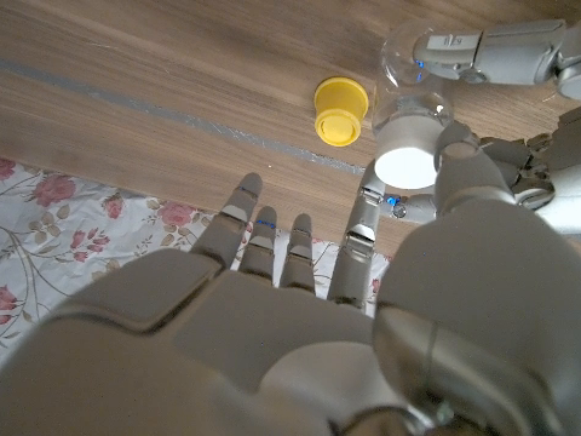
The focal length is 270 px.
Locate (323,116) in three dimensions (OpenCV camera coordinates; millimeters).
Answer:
(32, -85, 246)

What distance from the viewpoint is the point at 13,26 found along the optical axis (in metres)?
0.285

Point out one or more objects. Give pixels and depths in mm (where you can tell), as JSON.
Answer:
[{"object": "white cap", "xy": [408, 158]}, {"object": "clear medicine bottle", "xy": [410, 74]}, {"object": "yellow cup", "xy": [338, 109], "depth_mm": 237}]

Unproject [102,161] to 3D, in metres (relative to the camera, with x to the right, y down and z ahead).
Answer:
(-0.292, -0.081, 0.474)

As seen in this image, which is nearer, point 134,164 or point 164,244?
point 134,164

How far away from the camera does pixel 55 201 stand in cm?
54.0

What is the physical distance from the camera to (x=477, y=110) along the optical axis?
0.787ft

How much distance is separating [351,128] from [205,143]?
21.1 cm

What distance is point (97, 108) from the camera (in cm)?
36.0

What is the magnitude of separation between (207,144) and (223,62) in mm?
131

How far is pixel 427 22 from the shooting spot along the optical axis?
0.192 m

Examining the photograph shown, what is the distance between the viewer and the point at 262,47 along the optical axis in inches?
9.56

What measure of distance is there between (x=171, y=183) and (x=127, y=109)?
0.160m

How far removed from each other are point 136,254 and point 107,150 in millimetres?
177

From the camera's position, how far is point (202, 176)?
45.2cm

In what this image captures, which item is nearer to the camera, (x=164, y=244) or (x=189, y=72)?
(x=189, y=72)

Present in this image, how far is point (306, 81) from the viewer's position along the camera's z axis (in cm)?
26.0

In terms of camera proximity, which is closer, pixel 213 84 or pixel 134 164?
pixel 213 84
